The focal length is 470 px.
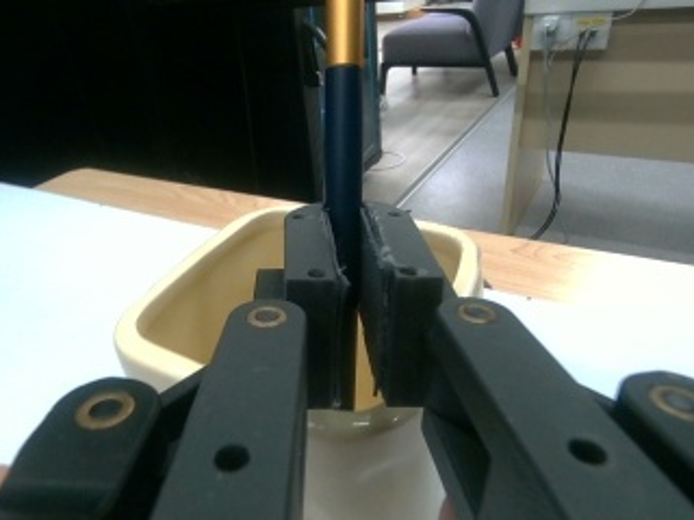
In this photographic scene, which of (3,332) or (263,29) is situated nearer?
(3,332)

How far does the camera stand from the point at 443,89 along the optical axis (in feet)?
11.249

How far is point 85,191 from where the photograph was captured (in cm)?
54.3

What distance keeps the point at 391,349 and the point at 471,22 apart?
3.420 meters

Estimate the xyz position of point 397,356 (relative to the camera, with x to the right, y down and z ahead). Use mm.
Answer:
(9, 17, 83)

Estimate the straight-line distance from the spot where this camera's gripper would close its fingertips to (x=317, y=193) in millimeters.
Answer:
1557

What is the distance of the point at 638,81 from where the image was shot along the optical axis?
47.83 inches

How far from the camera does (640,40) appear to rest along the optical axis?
117.3 cm

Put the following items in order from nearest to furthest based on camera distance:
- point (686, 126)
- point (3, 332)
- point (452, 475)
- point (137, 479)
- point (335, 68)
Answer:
point (137, 479) → point (452, 475) → point (335, 68) → point (3, 332) → point (686, 126)

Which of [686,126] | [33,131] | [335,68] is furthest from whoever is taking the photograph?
[686,126]

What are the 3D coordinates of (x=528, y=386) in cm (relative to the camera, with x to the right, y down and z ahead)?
(2.2, 1.6, 6.1)

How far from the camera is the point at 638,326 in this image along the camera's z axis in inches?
10.61

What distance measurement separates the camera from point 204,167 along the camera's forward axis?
4.685 ft

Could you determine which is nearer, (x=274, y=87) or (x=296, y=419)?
(x=296, y=419)

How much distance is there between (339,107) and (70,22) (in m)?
1.399

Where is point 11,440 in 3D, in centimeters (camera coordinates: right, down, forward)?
(-16.8, 9.1, 22.2)

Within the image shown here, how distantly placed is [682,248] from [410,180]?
3.318 ft

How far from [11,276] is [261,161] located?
3.862ft

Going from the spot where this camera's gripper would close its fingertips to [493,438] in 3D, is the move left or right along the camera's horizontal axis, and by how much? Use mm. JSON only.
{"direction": "right", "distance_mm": 18}

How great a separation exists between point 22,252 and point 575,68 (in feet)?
4.319

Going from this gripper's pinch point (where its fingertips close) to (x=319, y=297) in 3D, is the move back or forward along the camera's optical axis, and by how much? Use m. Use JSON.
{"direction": "back", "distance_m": 0.032}

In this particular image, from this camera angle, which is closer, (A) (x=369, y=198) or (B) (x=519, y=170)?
(B) (x=519, y=170)

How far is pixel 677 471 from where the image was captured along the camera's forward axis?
56mm

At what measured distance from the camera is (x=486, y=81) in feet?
11.420

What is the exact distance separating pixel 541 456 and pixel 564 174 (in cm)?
228.4

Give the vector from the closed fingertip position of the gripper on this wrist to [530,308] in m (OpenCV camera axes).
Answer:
(0.104, 0.022, 0.166)

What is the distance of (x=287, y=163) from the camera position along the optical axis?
60.22 inches
